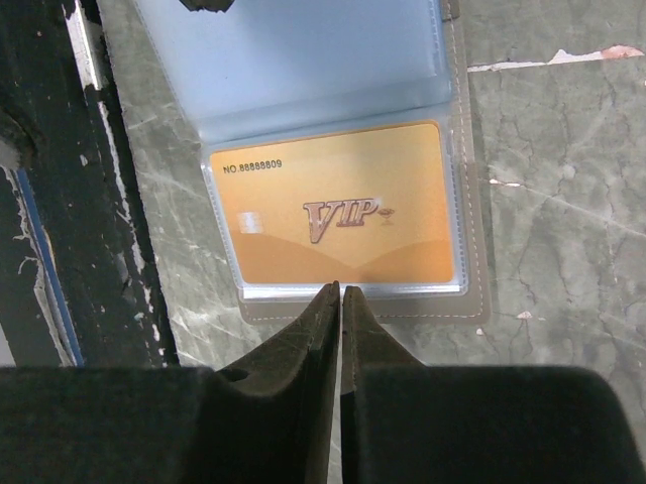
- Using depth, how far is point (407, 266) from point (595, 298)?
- The 3D distance between point (407, 266) and point (595, 298) comes to 63 mm.
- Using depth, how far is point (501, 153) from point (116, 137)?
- The 3D distance between point (501, 153) and point (116, 137) comes to 160 mm.
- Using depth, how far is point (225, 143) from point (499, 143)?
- The 3D distance between point (225, 143) and point (499, 143) comes to 97 mm.
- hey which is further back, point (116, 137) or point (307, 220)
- Of point (116, 137) and point (307, 220), the one farther from the camera is point (116, 137).
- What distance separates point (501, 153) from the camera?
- From the lens, point (501, 153) is about 137 mm away.
